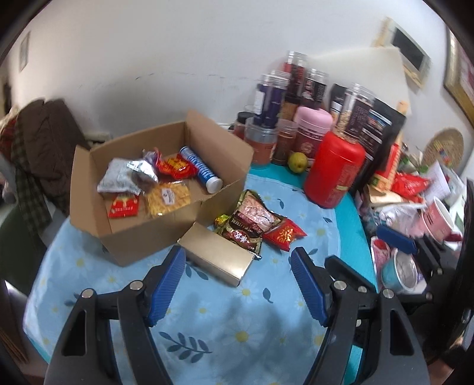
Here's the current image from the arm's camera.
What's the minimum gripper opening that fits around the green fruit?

0.053 m

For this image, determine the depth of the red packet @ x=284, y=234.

0.281 m

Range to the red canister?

0.314 m

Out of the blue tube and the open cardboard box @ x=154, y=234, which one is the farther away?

The blue tube

